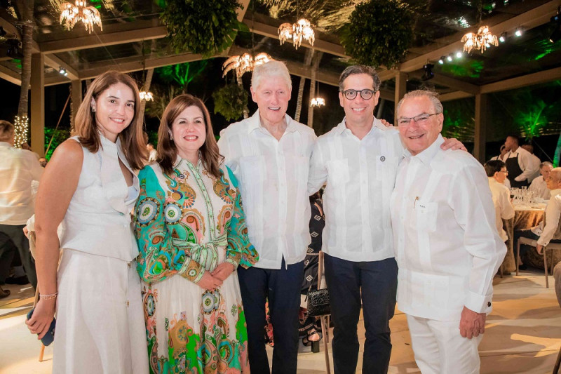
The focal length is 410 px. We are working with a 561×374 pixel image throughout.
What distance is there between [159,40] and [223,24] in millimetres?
5892

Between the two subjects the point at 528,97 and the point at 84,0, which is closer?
the point at 84,0

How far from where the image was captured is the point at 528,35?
338 inches

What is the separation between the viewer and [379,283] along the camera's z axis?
2471mm

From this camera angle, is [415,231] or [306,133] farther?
[306,133]

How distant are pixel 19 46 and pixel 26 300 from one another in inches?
167

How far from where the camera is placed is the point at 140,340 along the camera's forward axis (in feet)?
6.49

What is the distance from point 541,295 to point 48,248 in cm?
584

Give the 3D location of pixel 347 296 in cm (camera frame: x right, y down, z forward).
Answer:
(41, 67, 253)

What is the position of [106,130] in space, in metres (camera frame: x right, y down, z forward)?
(-0.84, -0.28, 2.00)

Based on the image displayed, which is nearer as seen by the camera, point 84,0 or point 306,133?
point 306,133

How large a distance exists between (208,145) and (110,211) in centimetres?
65

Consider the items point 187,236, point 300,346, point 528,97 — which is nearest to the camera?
point 187,236

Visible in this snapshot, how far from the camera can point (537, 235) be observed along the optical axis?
644 cm

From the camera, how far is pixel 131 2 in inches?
301

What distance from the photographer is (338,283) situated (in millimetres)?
2541

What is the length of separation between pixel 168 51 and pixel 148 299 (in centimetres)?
1053

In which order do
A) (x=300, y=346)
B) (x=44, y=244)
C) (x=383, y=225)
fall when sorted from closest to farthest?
(x=44, y=244) → (x=383, y=225) → (x=300, y=346)

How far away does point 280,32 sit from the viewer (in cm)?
806

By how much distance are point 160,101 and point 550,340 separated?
16373mm

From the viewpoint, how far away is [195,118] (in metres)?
2.20

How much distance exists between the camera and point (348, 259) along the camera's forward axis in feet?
8.17

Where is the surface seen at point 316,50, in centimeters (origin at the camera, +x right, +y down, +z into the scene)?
(98, -371, 1117)
